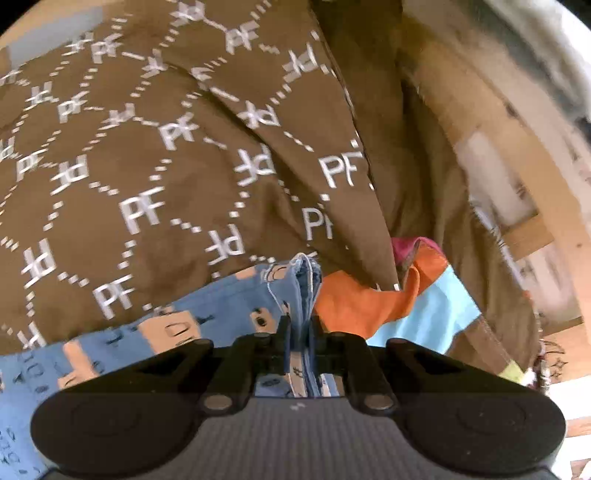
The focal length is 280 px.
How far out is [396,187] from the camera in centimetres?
24.6

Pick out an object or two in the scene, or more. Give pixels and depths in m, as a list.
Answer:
- brown cover (147, 166): 0.173 m

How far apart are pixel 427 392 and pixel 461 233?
0.23 m

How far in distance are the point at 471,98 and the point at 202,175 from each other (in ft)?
1.20

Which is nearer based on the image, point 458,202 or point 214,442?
point 214,442

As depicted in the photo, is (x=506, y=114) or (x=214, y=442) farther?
(x=506, y=114)

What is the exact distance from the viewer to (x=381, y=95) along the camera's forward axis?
0.803ft

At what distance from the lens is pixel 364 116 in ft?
0.76

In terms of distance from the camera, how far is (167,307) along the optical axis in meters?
0.19

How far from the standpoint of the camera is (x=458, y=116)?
1.008 ft

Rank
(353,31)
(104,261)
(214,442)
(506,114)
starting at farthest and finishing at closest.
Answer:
1. (506,114)
2. (353,31)
3. (104,261)
4. (214,442)

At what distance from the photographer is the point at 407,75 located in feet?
0.86

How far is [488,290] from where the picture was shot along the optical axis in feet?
0.72

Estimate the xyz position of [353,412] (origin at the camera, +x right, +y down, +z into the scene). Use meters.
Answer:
(0.013, 0.037, 0.058)

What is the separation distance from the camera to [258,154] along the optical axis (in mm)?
192

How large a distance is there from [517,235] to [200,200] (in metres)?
0.42

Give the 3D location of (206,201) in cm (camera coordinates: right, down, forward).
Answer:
(-7.0, -4.3, 19.7)

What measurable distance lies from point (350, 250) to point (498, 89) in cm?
33.0
